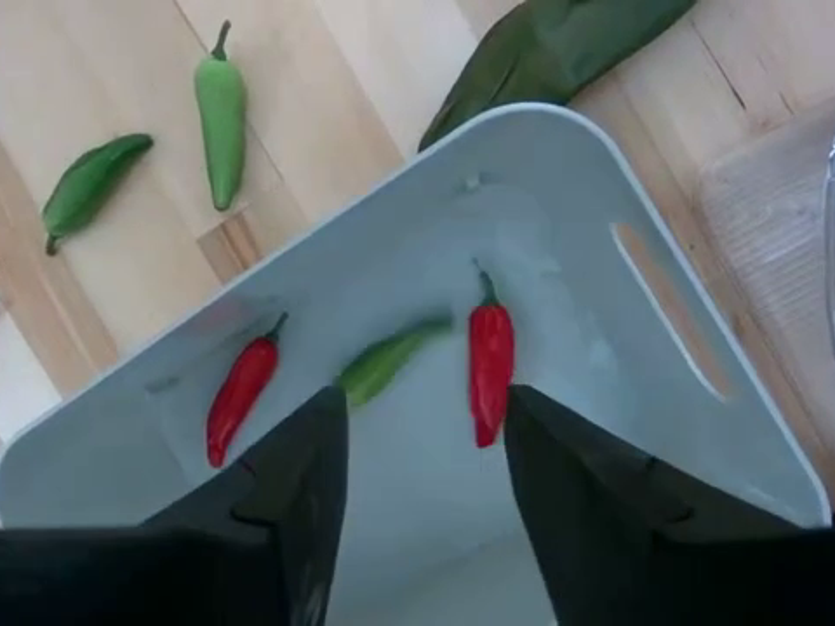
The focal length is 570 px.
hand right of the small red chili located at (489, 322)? No.
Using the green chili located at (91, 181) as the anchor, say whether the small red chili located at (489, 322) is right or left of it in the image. Right.
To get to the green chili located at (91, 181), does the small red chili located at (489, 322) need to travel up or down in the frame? Up.
